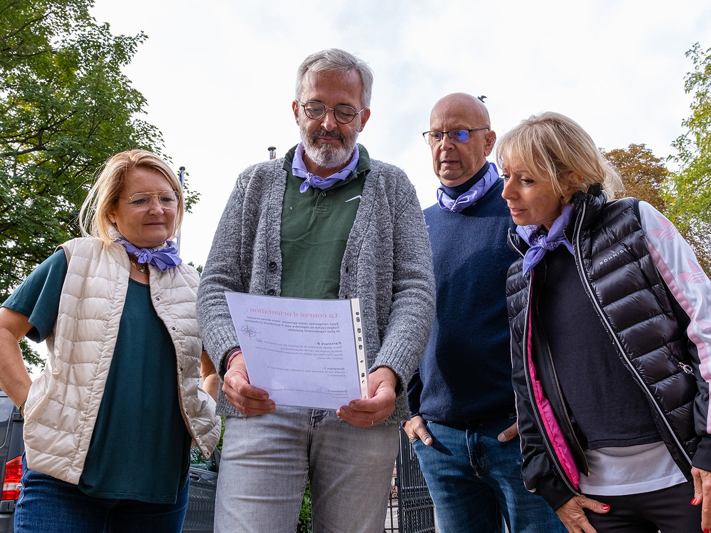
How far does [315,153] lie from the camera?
2.34m

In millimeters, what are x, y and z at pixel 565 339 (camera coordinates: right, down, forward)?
(773, 269, 2337)

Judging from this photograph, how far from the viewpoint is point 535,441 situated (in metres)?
2.34

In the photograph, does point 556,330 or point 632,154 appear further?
point 632,154

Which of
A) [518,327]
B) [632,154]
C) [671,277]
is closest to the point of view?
[671,277]

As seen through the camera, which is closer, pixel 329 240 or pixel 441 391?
pixel 329 240

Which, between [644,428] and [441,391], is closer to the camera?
[644,428]

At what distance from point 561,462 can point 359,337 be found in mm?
976

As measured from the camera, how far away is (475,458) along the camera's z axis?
8.83 feet

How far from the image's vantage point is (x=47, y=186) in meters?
14.1

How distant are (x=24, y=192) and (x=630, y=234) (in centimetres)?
1357

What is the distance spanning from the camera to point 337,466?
197 centimetres

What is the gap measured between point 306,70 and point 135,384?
4.38 feet

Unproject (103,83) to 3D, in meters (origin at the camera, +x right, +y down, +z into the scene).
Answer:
(-5.78, -4.20, 14.78)

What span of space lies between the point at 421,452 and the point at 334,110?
64.3 inches

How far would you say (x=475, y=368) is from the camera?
2.75 metres

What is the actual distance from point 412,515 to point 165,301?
625cm

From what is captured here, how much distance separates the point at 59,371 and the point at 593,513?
1.95 metres

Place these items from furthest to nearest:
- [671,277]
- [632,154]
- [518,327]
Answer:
[632,154] → [518,327] → [671,277]

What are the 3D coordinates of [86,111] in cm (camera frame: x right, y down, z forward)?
(-604, -349, 1446)

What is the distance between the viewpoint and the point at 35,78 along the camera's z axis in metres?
14.9

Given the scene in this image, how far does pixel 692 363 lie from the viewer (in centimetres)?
200

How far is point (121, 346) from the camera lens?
2.45 metres
